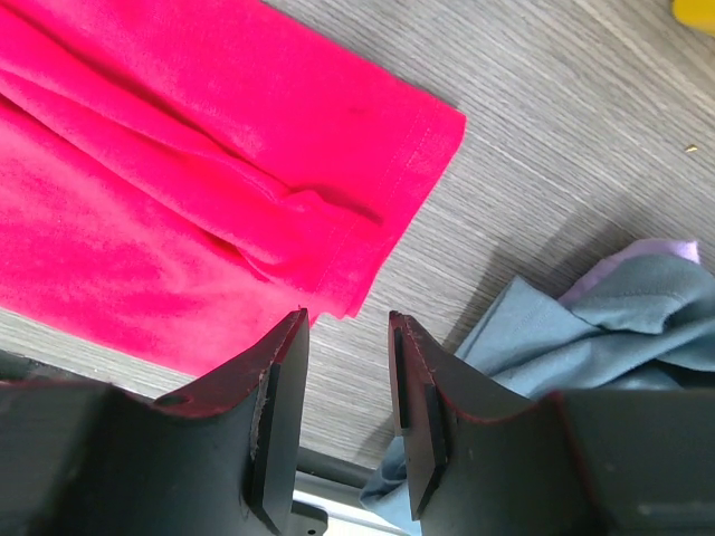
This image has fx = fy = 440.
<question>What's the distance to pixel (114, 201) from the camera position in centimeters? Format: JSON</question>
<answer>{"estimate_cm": 18.3}</answer>
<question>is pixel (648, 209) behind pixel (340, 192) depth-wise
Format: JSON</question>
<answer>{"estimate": true}</answer>
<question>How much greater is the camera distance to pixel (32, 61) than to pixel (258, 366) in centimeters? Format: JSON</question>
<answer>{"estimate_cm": 6.2}</answer>
